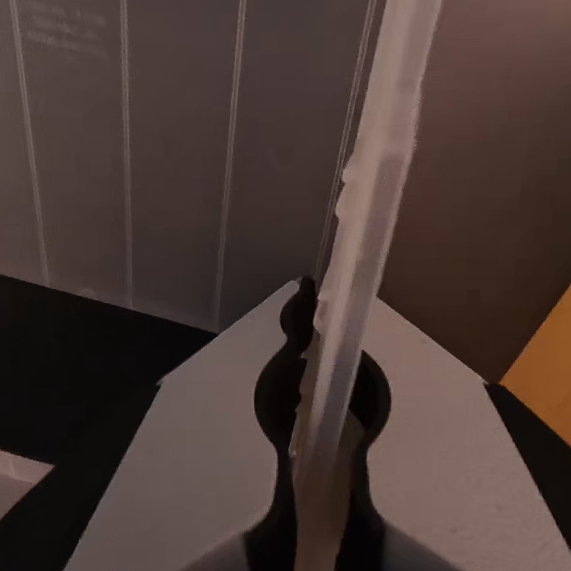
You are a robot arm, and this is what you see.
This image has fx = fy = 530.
more distant of pixel (x=198, y=427) / pixel (x=261, y=243): Pixel (x=261, y=243)
more distant of pixel (x=112, y=69) / pixel (x=407, y=440): Pixel (x=112, y=69)
more distant of pixel (x=412, y=547) / pixel (x=6, y=81): Pixel (x=6, y=81)
range pixel (x=244, y=134) to pixel (x=412, y=547): 13.6 centimetres
depth at pixel (x=244, y=134): 17.1 centimetres
